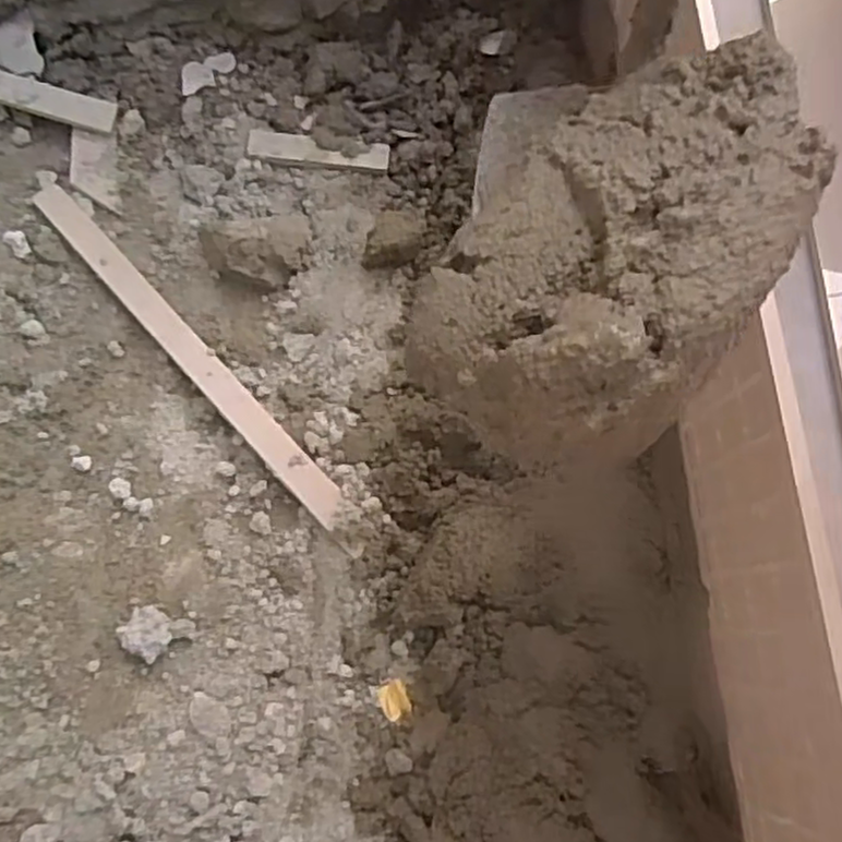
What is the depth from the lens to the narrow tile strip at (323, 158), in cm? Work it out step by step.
Edges: (247, 143), (389, 160)
Physical size across the line of sight ~ 8.9 cm
Size in the image = sqrt((389 - 247)**2 + (160 - 143)**2) = 143 px
Focal length ~ 770 px
Distance from the camera = focal length * physical size / size in the image = 770 * 8.9 / 143 = 47.9 cm
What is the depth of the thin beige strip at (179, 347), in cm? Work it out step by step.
Edges: (39, 190), (336, 515)
Physical size across the line of sight ~ 25.3 cm
Size in the image = sqrt((336 - 39)**2 + (515 - 190)**2) = 440 px
Distance from the camera = focal length * physical size / size in the image = 770 * 25.3 / 440 = 44.3 cm
